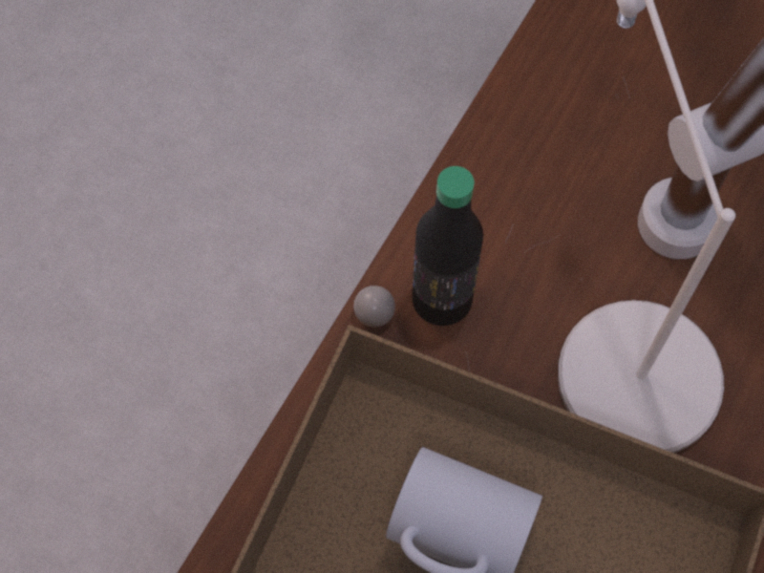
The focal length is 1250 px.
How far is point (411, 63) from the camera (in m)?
2.396
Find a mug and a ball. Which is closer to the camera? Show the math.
Mug: pixel (460, 518), depth ≈ 105.6 cm
Ball: pixel (374, 306), depth ≈ 118.9 cm
Comparison: 105.6 < 118.9
Answer: mug
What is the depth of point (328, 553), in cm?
112.6
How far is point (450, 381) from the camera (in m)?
1.150
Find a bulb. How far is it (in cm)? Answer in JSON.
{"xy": [628, 11], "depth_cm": 93.1}
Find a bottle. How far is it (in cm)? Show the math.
Location: (447, 251)
Endpoints: (416, 243), (480, 248)
Size in the image = √((480 - 416)² + (248 - 243)²) = 64 px
Actual size ≈ 5.7 cm
Depth = focal length · actual size / size in the image = 1250 · 5.7 / 64 = 111.3 cm
